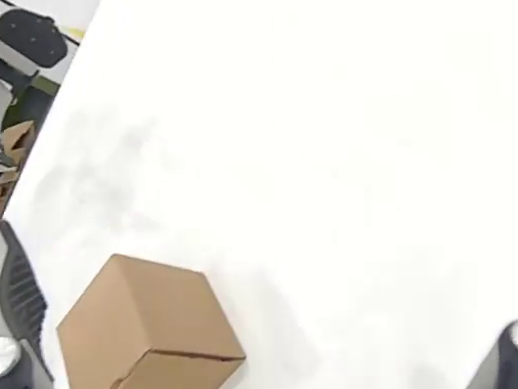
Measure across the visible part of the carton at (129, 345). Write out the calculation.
True size ≈ 11.4 cm
Edges: (63, 361), (230, 323)
Size in pixels = √((230 − 63)² + (361 − 323)²) = 171 px
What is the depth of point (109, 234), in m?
0.484
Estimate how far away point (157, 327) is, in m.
0.294
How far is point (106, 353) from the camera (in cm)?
29.9
